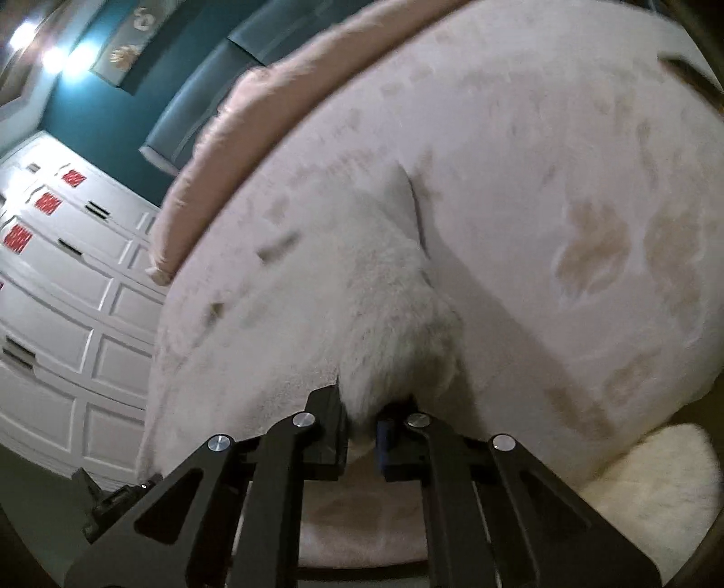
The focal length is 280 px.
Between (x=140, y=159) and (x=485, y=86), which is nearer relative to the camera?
(x=485, y=86)

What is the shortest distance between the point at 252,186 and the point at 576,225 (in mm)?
708

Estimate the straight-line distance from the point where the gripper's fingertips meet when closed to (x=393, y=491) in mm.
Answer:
92

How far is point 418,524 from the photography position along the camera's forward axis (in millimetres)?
125

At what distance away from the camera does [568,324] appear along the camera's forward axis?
0.124 meters

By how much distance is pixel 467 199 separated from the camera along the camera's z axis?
0.677 ft

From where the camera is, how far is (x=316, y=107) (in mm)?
671

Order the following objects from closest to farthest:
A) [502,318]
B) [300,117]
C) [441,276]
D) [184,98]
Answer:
[502,318] → [441,276] → [300,117] → [184,98]

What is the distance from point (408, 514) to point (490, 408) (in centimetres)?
8.4

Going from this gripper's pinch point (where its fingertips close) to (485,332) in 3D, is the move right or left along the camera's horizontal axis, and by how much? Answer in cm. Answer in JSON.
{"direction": "right", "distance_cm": 7.4}

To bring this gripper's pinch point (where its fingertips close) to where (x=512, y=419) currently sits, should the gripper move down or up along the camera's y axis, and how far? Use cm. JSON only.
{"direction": "down", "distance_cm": 3.0}

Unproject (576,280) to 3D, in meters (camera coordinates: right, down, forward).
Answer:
(0.126, -0.009, 0.129)

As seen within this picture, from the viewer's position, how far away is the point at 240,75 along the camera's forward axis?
1196mm

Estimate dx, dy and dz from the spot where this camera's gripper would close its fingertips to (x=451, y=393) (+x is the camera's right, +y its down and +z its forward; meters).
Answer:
(0.053, 0.022, 0.024)

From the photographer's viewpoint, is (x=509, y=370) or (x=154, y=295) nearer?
(x=509, y=370)

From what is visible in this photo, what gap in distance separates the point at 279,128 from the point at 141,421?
54.48 inches

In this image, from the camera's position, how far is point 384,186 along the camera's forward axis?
276mm

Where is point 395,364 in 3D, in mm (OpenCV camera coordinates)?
(12, 25, 99)

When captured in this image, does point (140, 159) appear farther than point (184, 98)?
Yes

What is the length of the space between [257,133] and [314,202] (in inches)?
21.47

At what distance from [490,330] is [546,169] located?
13.7cm

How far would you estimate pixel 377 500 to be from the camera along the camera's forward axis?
0.149m

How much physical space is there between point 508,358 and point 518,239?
8.0 centimetres

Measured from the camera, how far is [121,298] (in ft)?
3.921

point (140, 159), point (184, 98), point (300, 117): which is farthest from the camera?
point (140, 159)

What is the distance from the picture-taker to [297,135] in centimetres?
63.2

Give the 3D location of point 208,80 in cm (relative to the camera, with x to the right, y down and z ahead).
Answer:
(-94.1, -133.0, 115.1)
